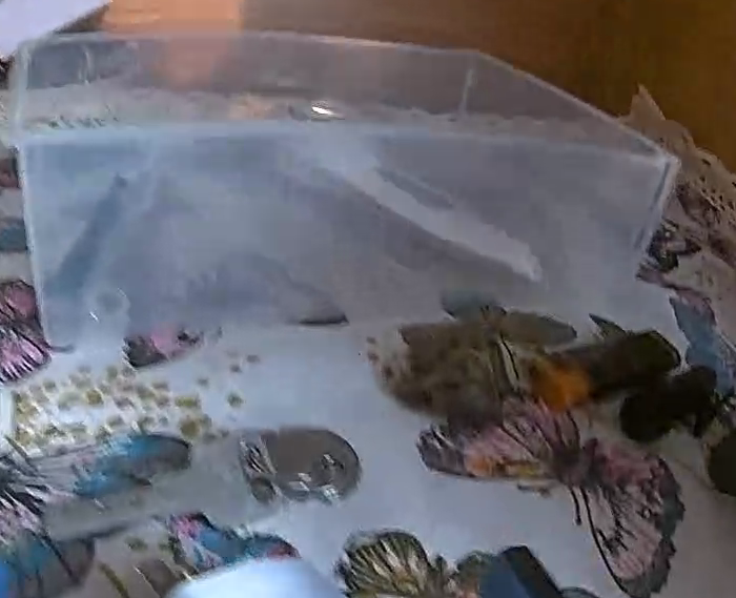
closest to lens, point column 382, row 88 or point column 83, row 410: point column 83, row 410
point column 452, row 529 camera range (cm): 16.0
depth offset point column 551, row 81 relative to point column 115, row 74 (cm): 24.5
point column 686, row 215 vs point column 67, row 489 farther: point column 686, row 215
